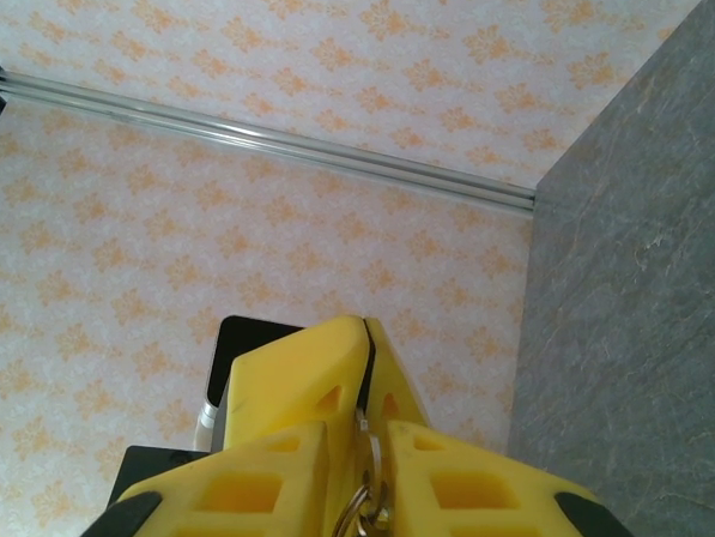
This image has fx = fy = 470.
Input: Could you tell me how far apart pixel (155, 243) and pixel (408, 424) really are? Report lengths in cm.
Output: Around 75.4 cm
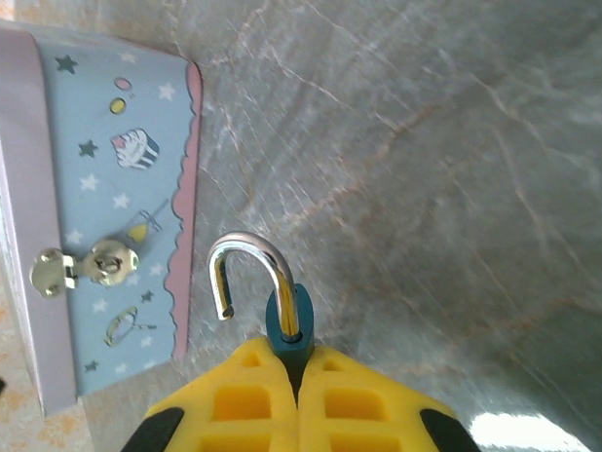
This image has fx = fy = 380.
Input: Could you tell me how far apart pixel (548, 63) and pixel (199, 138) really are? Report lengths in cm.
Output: Around 13.9 cm
